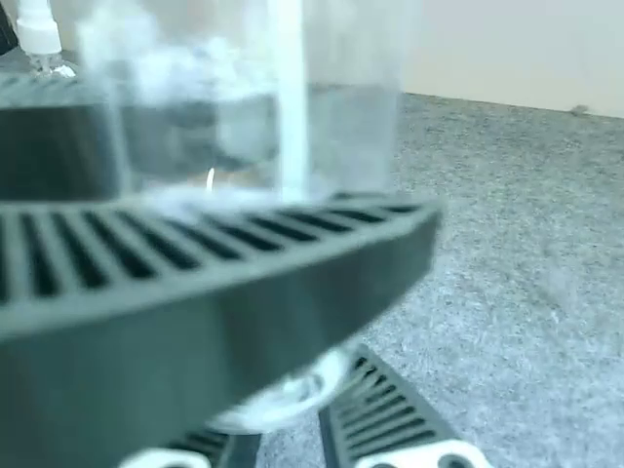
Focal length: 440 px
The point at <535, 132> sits 371 mm from the camera.
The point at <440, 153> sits 357 mm from the camera.
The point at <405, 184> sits 330 mm from the camera.
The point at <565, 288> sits 248 mm from the camera.
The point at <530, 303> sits 242 mm from the camera.
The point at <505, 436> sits 191 mm from the camera.
